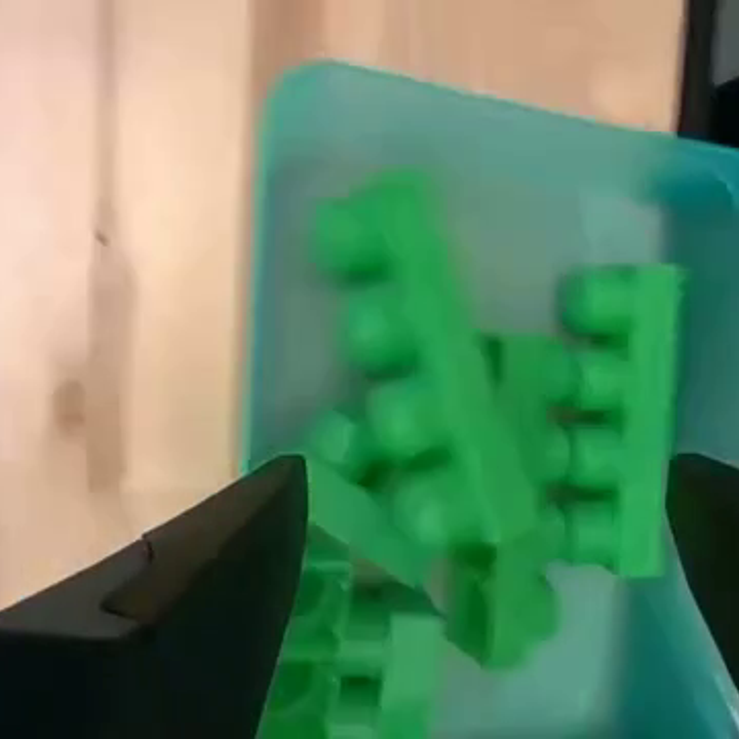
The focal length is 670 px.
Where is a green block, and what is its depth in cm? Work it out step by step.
Position in the image: (467, 499)
Edge pixels: (356, 191), (481, 543)
Size in pixels = √((481 − 356)² + (543 − 191)²) = 374 px
Actual size ≈ 12.7 cm
Depth = focal length × actual size ÷ size in pixels = 670 × 12.7 ÷ 374 = 22.8 cm
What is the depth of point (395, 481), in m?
0.226
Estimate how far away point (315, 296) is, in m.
0.244
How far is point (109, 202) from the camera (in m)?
0.217
